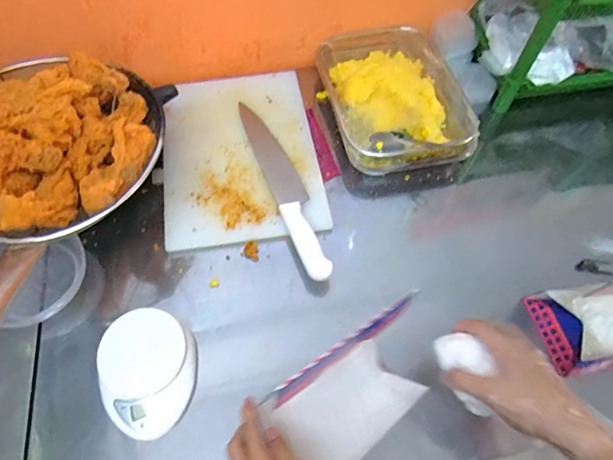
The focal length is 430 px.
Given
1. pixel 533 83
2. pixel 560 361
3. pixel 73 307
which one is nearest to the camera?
pixel 560 361

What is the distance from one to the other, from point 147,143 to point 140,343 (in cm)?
26.0

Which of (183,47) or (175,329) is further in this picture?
(183,47)

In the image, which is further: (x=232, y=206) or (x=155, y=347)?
(x=232, y=206)

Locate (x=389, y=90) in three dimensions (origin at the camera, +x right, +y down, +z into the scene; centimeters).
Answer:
(13.7, -23.3, 72.9)

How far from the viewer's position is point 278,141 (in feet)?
2.35

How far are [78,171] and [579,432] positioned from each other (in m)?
0.61

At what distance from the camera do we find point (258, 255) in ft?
2.06

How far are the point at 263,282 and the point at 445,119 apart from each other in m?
0.41

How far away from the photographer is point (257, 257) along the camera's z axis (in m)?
0.63

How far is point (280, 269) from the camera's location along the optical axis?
0.64m

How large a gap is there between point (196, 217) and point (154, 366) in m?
0.22

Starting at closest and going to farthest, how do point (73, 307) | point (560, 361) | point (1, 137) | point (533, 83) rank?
point (1, 137) < point (560, 361) < point (73, 307) < point (533, 83)

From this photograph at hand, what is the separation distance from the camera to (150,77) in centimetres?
76.7

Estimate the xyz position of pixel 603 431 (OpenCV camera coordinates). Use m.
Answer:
(0.252, 0.172, 0.387)

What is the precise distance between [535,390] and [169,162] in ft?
1.88

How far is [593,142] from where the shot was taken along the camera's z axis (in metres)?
0.87

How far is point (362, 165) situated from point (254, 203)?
0.581 feet

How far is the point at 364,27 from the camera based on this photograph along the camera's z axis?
0.80 m

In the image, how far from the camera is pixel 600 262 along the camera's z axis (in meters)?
0.65

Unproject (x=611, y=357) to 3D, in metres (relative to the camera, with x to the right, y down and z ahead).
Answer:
(0.366, 0.153, 0.547)

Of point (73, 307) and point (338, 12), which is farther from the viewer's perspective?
point (338, 12)

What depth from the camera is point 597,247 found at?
0.66m
